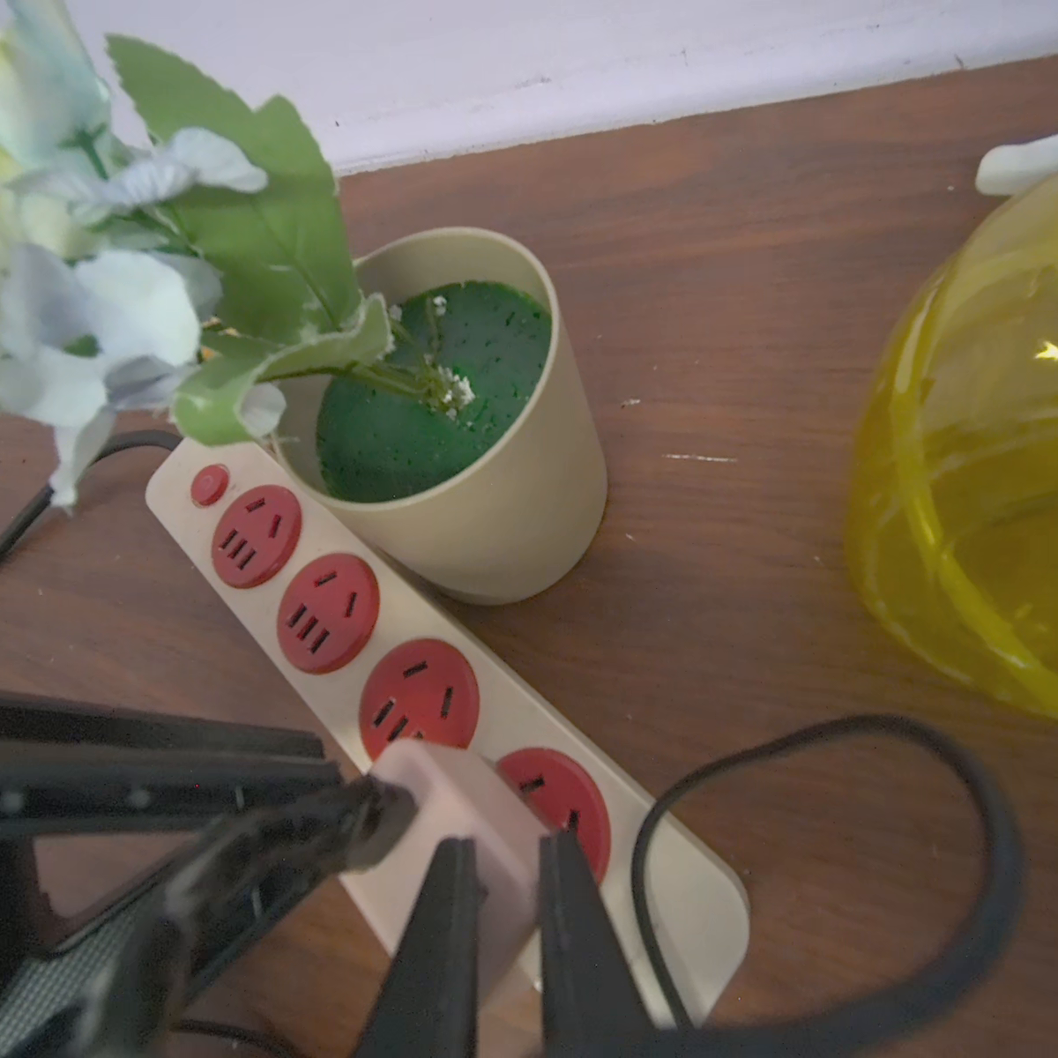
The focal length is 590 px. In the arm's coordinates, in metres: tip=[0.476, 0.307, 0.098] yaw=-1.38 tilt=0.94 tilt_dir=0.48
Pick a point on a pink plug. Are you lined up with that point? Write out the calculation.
Pink plug: at (467, 798)
Where the gripper would land if lowered straight down: (499, 866)
Gap right in the picture ~ -0.008 m
Gap up in the picture ~ 0.011 m
Picture right, in the arm's axes = (cos(yaw), sin(yaw)) = (cos(-1.38), sin(-1.38)) = (0.190, -0.982)
Picture up, in the arm's axes = (-sin(yaw), cos(yaw)) = (0.982, 0.190)
Move = gap right * picture right + gap up * picture up = -0.008 * (0.190, -0.982) + 0.011 * (0.982, 0.190) = (0.009, 0.010) m
Target = tip + move = (0.476, 0.307) + (0.009, 0.010) = (0.485, 0.317) m
Length of the move = sqrt(0.009**2 + 0.010**2) = 0.013 m
Lined up (within 0.02 m)? 0.013 < 0.02, so yes
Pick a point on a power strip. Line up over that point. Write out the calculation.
Power strip: at (327, 611)
Where the gripper would land if lowered straight down: (499, 866)
Gap right in the picture ~ -0.079 m
Gap up in the picture ~ 0.065 m
Picture right, in the arm's axes = (cos(yaw), sin(yaw)) = (cos(-1.38), sin(-1.38)) = (0.190, -0.982)
Picture up, in the arm's axes = (-sin(yaw), cos(yaw)) = (0.982, 0.190)
Move = gap right * picture right + gap up * picture up = -0.079 * (0.190, -0.982) + 0.065 * (0.982, 0.190) = (0.049, 0.090) m
Target = tip + move = (0.476, 0.307) + (0.049, 0.090) = (0.525, 0.397) m
Length of the move = sqrt(0.049**2 + 0.090**2) = 0.102 m
Lined up before the move (within 0.02 m)? 0.102 >= 0.02, so no
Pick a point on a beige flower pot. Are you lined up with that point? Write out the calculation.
Beige flower pot: at (467, 496)
Where the gripper would land if lowered straight down: (499, 866)
Gap right in the picture ~ -0.013 m
Gap up in the picture ~ 0.076 m
Picture right, in the arm's axes = (cos(yaw), sin(yaw)) = (cos(-1.38), sin(-1.38)) = (0.190, -0.982)
Picture up, in the arm's axes = (-sin(yaw), cos(yaw)) = (0.982, 0.190)
Move = gap right * picture right + gap up * picture up = -0.013 * (0.190, -0.982) + 0.076 * (0.982, 0.190) = (0.072, 0.027) m
Target = tip + move = (0.476, 0.307) + (0.072, 0.027) = (0.548, 0.334) m
Length of the move = sqrt(0.072**2 + 0.027**2) = 0.077 m
Lined up (within 0.02 m)? 0.077 >= 0.02, so no
